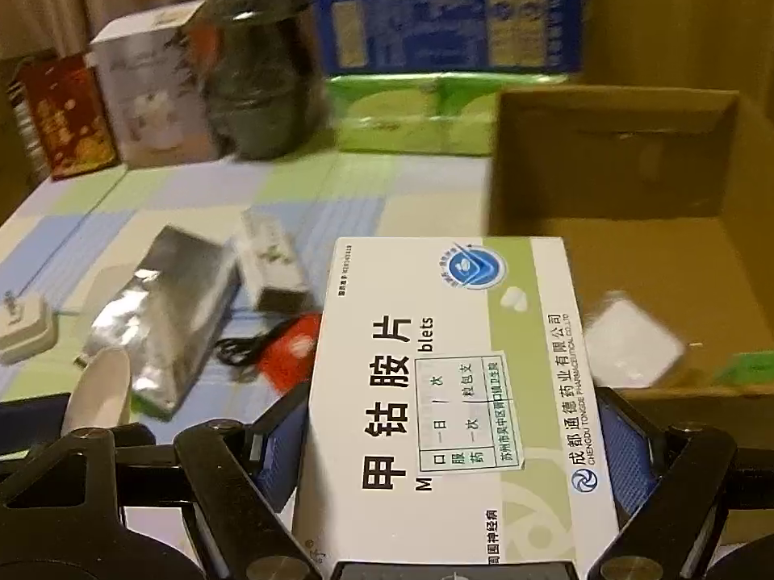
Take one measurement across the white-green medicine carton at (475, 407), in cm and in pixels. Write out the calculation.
Actual size ≈ 6.2 cm
Endpoints: (309, 406), (597, 409)
Apparent size = √((597 - 309)² + (409 - 406)²) = 288 px
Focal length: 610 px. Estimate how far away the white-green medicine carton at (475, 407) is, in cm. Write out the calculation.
Distance = focal length × actual size / apparent size = 610 × 6.2 / 288 = 13.1 cm
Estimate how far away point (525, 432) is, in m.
0.121
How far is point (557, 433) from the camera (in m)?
0.120
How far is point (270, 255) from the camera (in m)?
0.468
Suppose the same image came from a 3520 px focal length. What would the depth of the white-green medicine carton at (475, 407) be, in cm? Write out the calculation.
Distance = focal length × actual size / apparent size = 3520 × 6.2 / 288 = 75.8 cm
